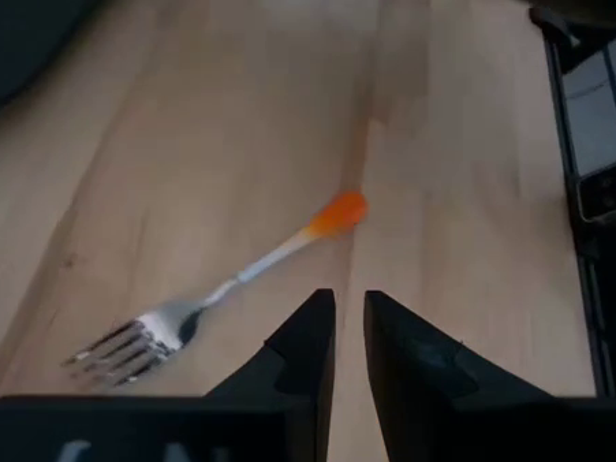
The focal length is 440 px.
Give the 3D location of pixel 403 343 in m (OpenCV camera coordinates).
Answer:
(0.016, 0.019, 0.075)

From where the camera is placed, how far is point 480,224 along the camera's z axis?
0.32 meters

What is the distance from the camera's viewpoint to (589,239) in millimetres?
361

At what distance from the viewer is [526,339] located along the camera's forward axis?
0.966 ft

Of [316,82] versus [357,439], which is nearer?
[357,439]

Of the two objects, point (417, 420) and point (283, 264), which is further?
point (283, 264)

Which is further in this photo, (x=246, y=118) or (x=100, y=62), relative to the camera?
(x=246, y=118)

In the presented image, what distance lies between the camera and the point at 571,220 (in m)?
0.37

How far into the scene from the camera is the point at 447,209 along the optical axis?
0.31 m

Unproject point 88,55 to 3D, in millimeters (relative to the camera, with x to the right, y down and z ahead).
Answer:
(-113, -90, 229)

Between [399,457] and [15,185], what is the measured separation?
19.0 cm

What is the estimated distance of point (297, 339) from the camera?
0.08 metres

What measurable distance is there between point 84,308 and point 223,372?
2.56 inches

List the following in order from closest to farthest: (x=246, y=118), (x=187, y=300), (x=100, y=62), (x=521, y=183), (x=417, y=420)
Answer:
1. (x=417, y=420)
2. (x=187, y=300)
3. (x=100, y=62)
4. (x=246, y=118)
5. (x=521, y=183)

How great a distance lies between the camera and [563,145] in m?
0.41

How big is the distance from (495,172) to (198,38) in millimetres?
240

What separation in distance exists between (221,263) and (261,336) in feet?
0.13

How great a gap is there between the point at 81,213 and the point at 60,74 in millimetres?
75

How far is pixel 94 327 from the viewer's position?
0.597 ft

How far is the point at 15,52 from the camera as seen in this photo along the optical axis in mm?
191

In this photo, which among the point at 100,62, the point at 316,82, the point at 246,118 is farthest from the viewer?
the point at 316,82

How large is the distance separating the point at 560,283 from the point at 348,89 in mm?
218

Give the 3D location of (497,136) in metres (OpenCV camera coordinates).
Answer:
(0.160, -0.080, 0.370)
